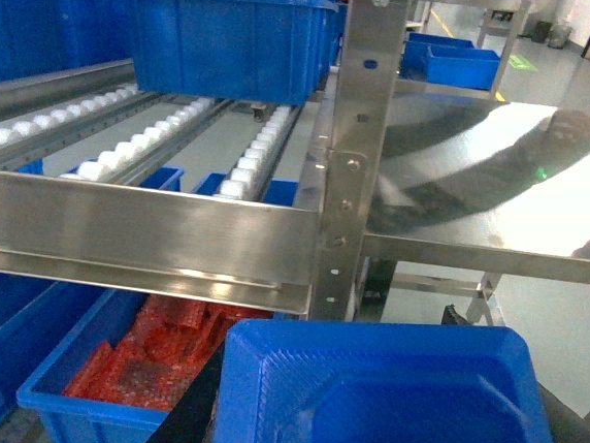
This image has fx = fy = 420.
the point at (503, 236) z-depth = 0.535 m
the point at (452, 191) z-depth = 0.632 m
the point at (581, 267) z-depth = 0.512 m
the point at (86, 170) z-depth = 0.415 m
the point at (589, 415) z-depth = 0.774 m
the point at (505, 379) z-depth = 0.060 m
